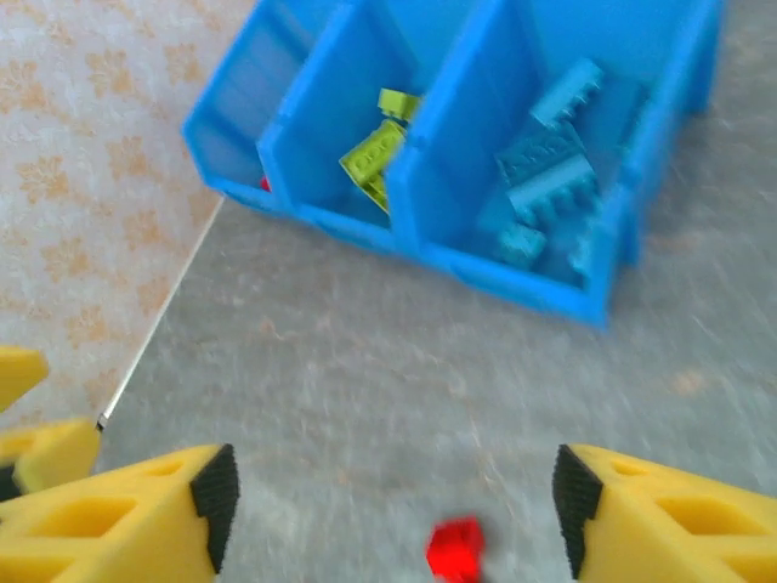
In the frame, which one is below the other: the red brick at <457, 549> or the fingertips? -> the red brick at <457, 549>
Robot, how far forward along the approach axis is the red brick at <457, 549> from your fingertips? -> approximately 13 cm
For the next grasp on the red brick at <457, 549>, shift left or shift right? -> right
